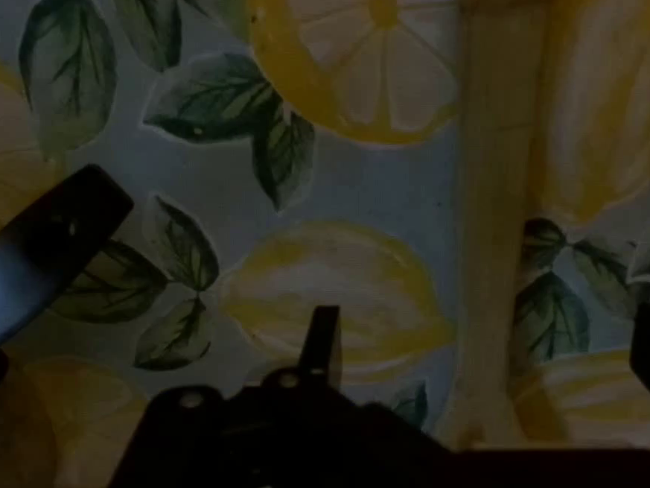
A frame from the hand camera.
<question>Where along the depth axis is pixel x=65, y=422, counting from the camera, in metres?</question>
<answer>0.250 m</answer>
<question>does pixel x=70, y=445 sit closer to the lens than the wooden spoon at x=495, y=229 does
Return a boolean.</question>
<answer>false</answer>
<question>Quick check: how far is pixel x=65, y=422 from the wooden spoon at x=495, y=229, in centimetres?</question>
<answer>20.1 cm</answer>
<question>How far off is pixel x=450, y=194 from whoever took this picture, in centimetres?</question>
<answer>18.3 cm</answer>
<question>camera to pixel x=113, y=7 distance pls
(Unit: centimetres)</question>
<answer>18.3 cm</answer>
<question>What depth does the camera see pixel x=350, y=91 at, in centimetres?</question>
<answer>17.7 cm</answer>
